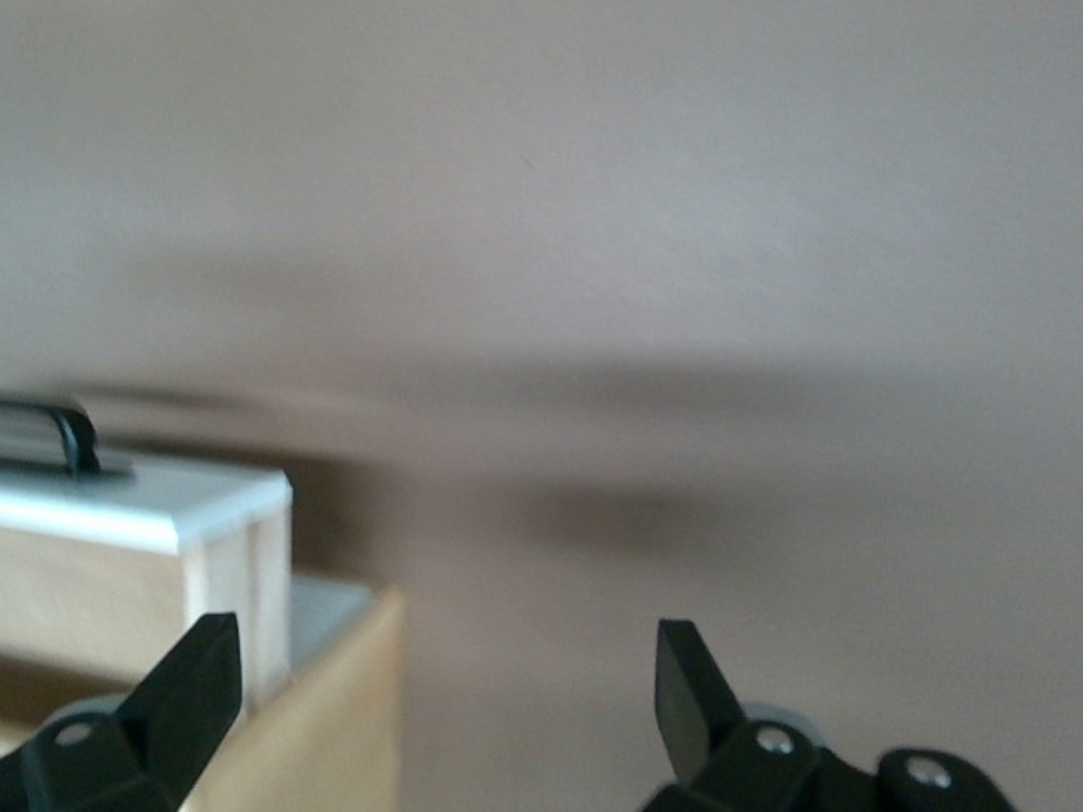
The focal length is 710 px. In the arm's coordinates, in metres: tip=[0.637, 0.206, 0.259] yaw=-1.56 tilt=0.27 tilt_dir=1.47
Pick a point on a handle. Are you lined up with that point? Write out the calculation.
Handle: at (76, 427)
Spot straight below the gripper: (598, 437)
Offset right in the picture ≈ -0.222 m
Offset up in the picture ≈ 0.024 m
Picture right, in the arm's axes = (cos(yaw), sin(yaw)) = (cos(-1.56), sin(-1.56)) = (0.011, -1.000)
Picture up, in the arm's axes = (-sin(yaw), cos(yaw)) = (1.000, 0.011)
Move = offset right × picture right + offset up × picture up = -0.222 × (0.011, -1.000) + 0.024 × (1.000, 0.011) = (0.022, 0.222) m
Target = tip + move = (0.637, 0.206) + (0.022, 0.222) = (0.659, 0.428) m
Distance to move = √(0.022² + 0.222²) = 0.223 m
Lined up (within 0.02 m)? 0.223 ≥ 0.02, so no
